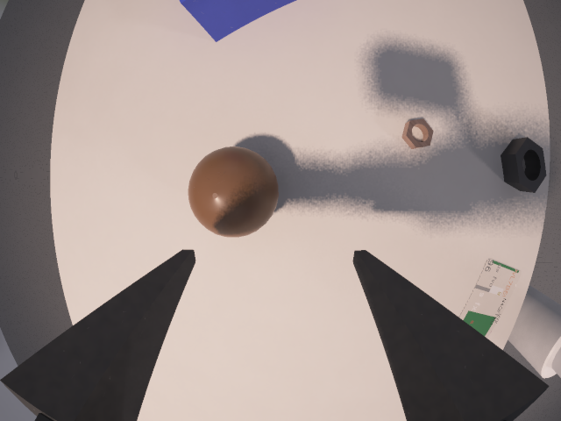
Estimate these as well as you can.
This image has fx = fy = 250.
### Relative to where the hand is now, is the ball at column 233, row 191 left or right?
left

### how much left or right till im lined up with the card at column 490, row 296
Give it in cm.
19.1 cm to the right

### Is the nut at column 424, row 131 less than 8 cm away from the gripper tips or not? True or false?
false

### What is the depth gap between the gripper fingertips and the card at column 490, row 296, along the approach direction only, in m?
~0.018 m

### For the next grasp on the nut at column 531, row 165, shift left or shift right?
right

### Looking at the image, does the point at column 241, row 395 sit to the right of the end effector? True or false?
false

